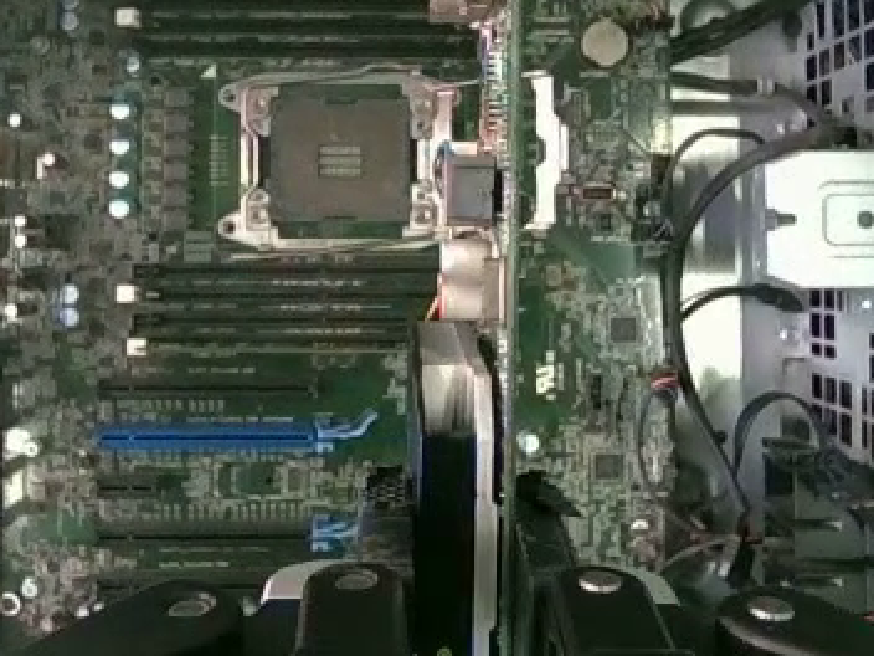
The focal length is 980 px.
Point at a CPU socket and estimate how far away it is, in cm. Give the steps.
Pixel: (336, 147)
Opposite edges: (336, 75), (336, 249)
Size in pixels = 249 − 75 = 174 px
Actual size ≈ 7.4 cm
Depth = focal length × actual size ÷ size in pixels = 980 × 7.4 ÷ 174 = 41.7 cm
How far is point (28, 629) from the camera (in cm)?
40.6
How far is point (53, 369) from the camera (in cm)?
41.2
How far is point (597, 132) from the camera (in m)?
0.422
